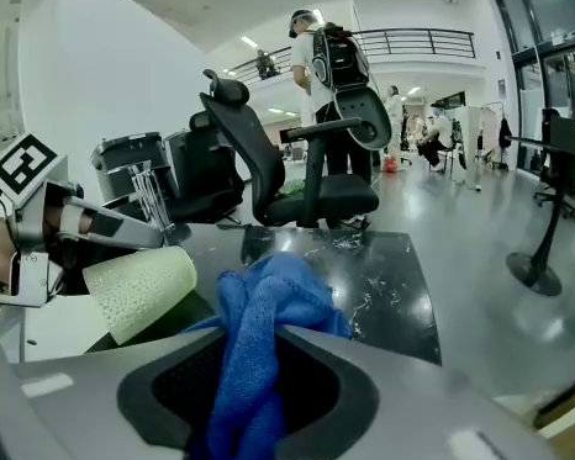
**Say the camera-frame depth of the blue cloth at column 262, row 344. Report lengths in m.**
0.087 metres

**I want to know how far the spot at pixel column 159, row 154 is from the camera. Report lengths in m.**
1.251 metres

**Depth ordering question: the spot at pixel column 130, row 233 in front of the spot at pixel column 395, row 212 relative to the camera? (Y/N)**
Y

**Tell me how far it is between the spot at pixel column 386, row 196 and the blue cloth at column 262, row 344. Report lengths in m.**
2.515 metres

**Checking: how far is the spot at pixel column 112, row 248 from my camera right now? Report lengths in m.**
0.132 metres

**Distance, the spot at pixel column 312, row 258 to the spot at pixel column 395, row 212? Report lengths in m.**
1.891 metres

